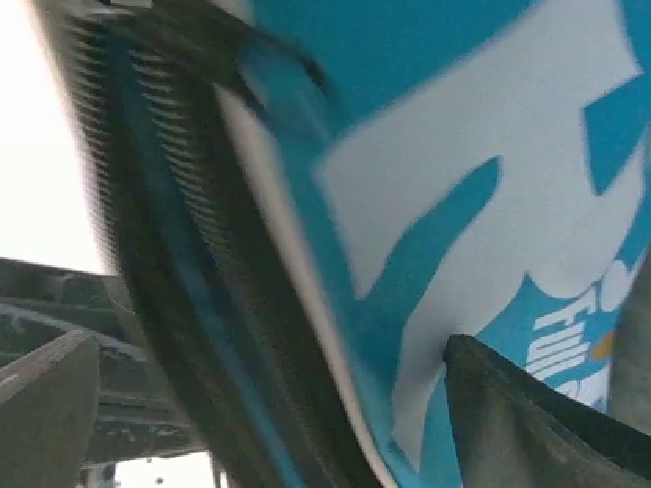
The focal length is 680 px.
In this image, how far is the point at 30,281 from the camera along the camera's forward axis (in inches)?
8.40

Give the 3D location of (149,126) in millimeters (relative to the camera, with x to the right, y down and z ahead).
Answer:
(-25, -17, 96)

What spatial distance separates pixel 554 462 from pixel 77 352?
8.8 cm

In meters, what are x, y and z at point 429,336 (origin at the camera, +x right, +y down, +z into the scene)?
(0.021, 0.019, 0.139)

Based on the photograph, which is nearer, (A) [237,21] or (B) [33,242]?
(A) [237,21]

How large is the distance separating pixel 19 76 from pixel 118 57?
573 millimetres

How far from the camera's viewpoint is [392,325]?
13.0 centimetres

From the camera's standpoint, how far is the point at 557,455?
0.275 feet

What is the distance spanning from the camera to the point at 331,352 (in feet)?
0.399

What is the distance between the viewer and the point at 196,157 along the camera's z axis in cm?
9.9

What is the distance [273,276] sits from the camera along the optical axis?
0.364ft

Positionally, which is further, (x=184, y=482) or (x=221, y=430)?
(x=184, y=482)

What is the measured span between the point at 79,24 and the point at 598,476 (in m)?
0.083

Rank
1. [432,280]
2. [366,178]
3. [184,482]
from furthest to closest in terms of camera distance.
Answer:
[184,482]
[432,280]
[366,178]

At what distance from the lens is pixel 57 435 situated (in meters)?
0.117

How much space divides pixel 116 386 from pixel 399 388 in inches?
3.62

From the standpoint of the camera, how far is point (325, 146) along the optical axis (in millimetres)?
106

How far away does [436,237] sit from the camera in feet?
0.426

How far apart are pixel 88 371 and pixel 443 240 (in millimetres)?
75

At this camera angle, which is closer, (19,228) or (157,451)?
(157,451)

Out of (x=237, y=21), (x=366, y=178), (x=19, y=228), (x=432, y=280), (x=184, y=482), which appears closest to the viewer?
(x=237, y=21)

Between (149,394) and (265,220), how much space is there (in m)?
0.108

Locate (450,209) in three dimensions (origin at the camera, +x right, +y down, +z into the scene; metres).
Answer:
(0.023, -0.006, 0.129)
